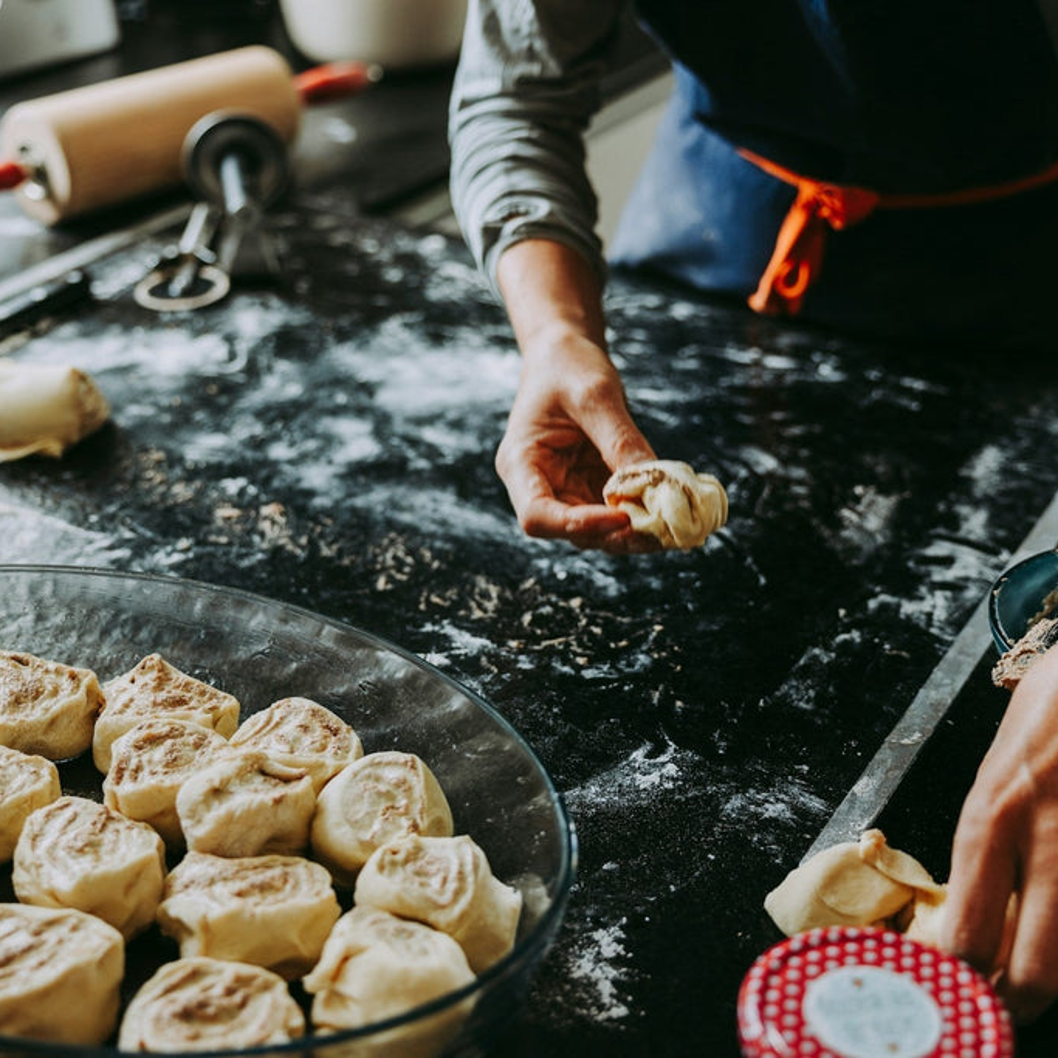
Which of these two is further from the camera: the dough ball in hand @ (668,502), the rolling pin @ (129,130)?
The farther one is the rolling pin.
